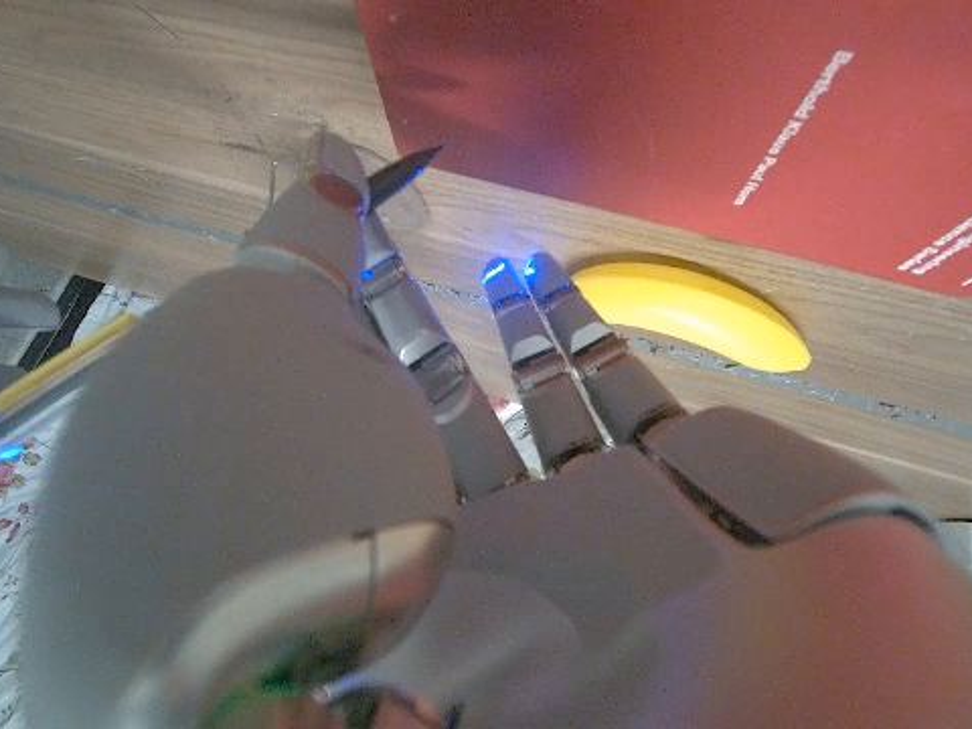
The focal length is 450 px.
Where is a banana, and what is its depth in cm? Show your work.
Pixel: (655, 296)
Edges: (577, 273), (804, 345)
Apparent size = √((804 - 577)² + (345 - 273)²) = 238 px
Actual size ≈ 13.9 cm
Depth = focal length × actual size / apparent size = 450 × 13.9 / 238 = 26.3 cm
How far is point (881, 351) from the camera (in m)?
0.276
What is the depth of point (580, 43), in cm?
13.0
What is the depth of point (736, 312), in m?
0.252
